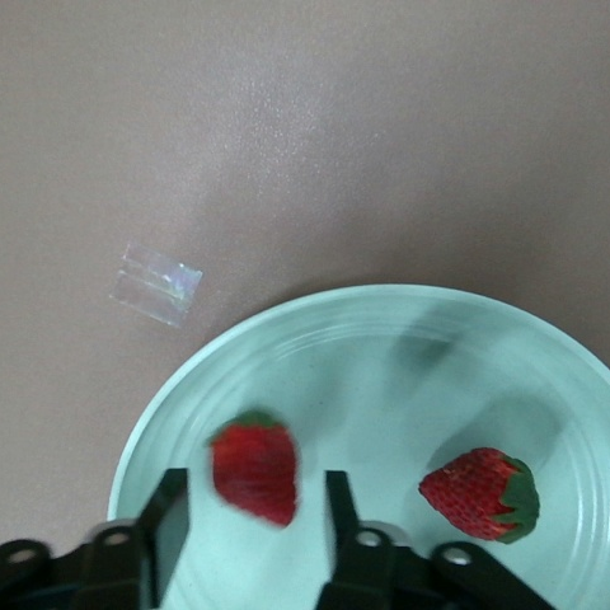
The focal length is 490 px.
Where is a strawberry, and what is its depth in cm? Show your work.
Location: (483, 489)
Edge pixels: (450, 520), (530, 473)
Size in pixels = √((530 - 450)² + (520 - 473)²) = 93 px
True size ≈ 3.2 cm
Distance = focal length · true size / size in pixels = 490 · 3.2 / 93 = 16.9 cm
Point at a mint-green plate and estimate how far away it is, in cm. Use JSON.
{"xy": [390, 380], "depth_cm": 18.0}
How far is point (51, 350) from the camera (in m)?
0.190
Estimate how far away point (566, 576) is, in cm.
18.7
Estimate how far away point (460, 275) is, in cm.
17.7
